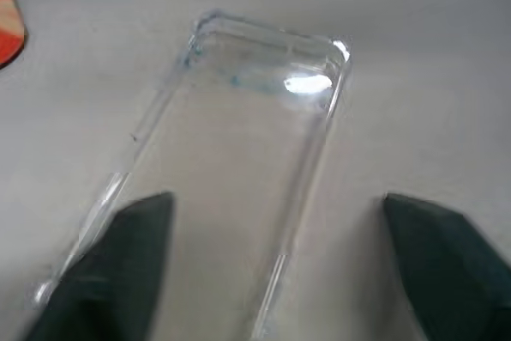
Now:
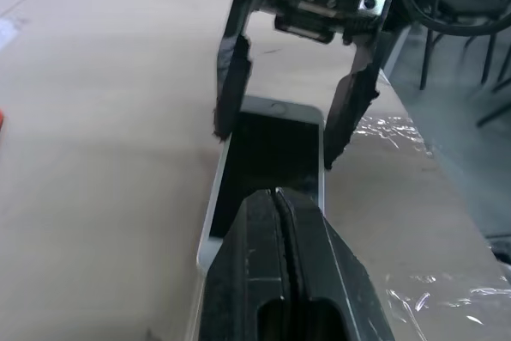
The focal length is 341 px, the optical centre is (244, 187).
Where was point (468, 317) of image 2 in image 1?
out of view
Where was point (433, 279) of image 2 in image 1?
out of view
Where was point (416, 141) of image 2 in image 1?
out of view
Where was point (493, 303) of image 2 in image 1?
out of view
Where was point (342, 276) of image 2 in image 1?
on the gripper
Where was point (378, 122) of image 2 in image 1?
out of view
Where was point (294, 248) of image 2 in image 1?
on the gripper
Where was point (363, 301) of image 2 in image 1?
on the gripper
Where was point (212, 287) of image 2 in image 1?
on the gripper
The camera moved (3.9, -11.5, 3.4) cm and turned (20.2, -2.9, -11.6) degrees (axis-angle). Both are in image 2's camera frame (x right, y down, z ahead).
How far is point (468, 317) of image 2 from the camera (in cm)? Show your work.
Match in image 1: out of view, so can't triangulate
Depth ≈ 16.0 cm
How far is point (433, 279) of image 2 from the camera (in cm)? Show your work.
Match in image 1: out of view, so can't triangulate
Depth ≈ 17.2 cm
